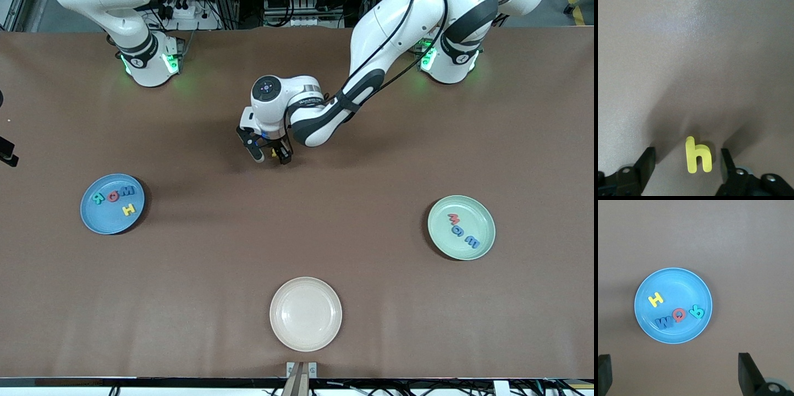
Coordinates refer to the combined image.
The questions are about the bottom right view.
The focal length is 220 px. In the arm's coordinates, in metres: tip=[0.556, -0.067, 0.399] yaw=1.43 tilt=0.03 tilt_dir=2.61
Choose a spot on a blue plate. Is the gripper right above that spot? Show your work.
Blue plate: pixel (677, 289)
Where the gripper would land: (682, 286)
Offset right in the picture ≈ -0.013 m
Offset up in the picture ≈ -0.006 m
Picture right, in the arm's axes = (cos(yaw), sin(yaw)) = (cos(1.43), sin(1.43)) = (0.140, 0.990)
Picture up, in the arm's axes = (-sin(yaw), cos(yaw)) = (-0.990, 0.140)
Move = offset right × picture right + offset up × picture up = -0.013 × (0.140, 0.990) + (-0.006) × (-0.990, 0.140) = (0.004, -0.014) m
Goal = tip + move = (0.556, -0.067) + (0.004, -0.014) = (0.560, -0.081) m
Length of the move = √(0.004² + (-0.014)²) = 0.015 m
Lined up (within 0.02 m)? 0.015 < 0.02, so yes
